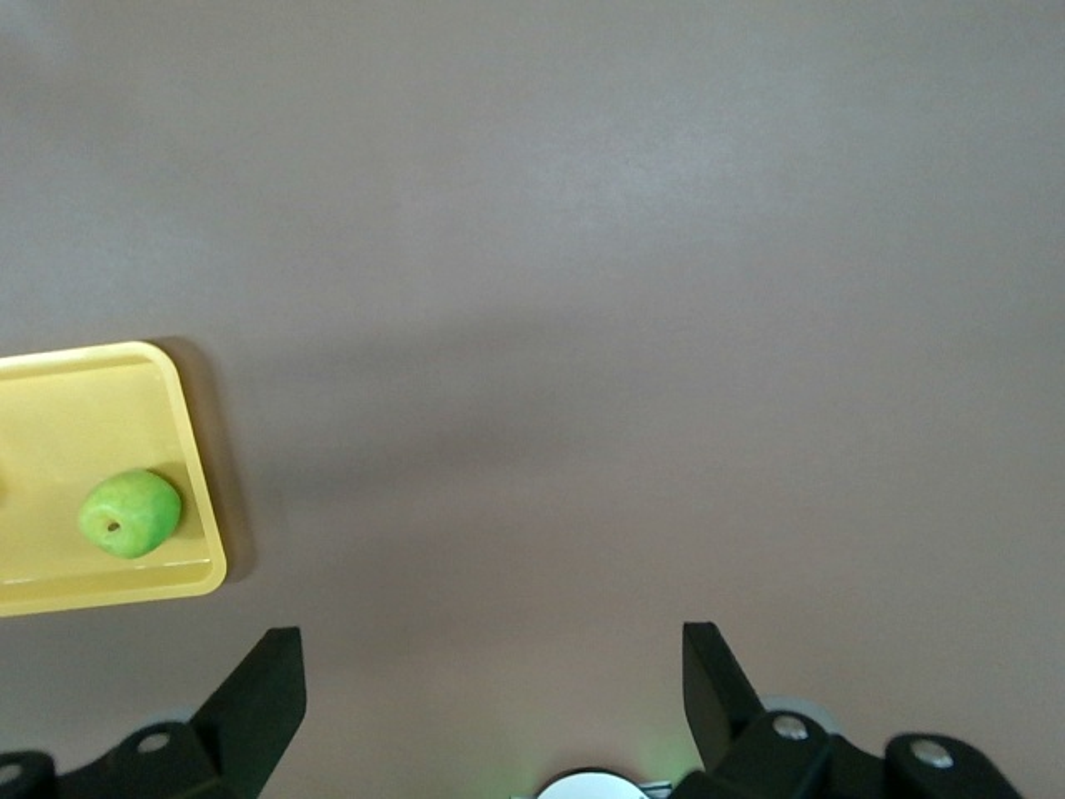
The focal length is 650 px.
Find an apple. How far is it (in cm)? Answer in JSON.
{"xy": [132, 511], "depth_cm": 59.2}
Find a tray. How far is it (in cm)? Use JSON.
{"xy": [82, 593], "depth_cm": 66.2}
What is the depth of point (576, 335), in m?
0.61
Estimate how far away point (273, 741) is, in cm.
13.2
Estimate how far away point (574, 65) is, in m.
0.55
